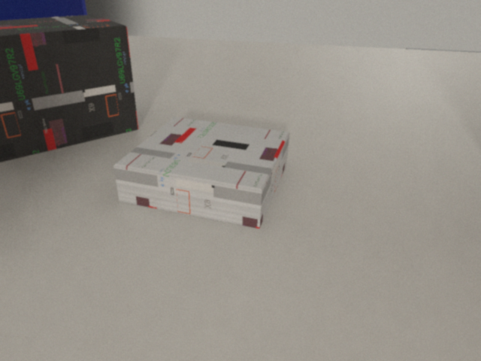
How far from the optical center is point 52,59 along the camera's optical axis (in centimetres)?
25.8

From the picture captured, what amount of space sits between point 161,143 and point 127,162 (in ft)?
0.098

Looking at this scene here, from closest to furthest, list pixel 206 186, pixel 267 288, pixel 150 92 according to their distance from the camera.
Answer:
pixel 267 288
pixel 206 186
pixel 150 92

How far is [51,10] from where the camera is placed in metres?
2.066

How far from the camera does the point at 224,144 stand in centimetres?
23.9

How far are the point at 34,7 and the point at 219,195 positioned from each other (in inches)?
91.93

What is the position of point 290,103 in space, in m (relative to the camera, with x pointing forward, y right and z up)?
(0.384, 0.049, 0.075)

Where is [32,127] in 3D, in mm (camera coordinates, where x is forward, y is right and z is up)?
(268, -141, 36)

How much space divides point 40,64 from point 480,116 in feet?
1.209

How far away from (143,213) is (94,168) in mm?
66

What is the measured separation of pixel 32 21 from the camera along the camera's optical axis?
284mm

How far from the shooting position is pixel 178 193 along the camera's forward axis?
0.211m

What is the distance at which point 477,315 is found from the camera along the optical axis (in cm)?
16.1

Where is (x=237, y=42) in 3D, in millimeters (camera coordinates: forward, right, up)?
(638, -4, 223)

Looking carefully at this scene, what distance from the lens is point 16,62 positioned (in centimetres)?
24.6

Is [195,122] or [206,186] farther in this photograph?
[195,122]

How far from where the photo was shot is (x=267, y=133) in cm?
25.6

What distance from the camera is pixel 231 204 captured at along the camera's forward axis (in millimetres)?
205

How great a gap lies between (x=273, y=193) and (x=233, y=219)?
38 mm

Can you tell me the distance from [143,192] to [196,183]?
0.034 m

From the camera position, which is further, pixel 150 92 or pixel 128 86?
pixel 150 92

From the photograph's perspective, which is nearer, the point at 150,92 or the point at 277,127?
the point at 277,127

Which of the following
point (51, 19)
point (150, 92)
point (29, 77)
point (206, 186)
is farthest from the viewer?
point (150, 92)
